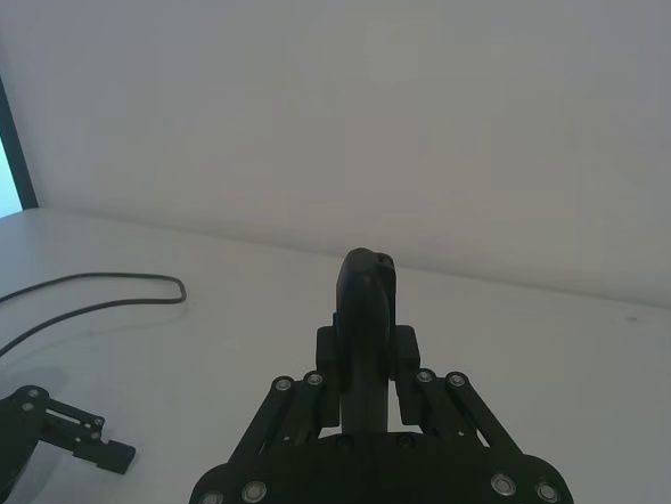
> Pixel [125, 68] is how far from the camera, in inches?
24.5 inches
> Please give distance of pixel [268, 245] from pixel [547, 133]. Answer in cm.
39.6 centimetres
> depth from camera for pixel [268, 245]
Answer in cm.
65.8 centimetres
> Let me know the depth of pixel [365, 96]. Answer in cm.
54.8 centimetres
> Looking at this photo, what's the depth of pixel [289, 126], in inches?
23.3 inches
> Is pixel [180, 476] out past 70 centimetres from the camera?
No
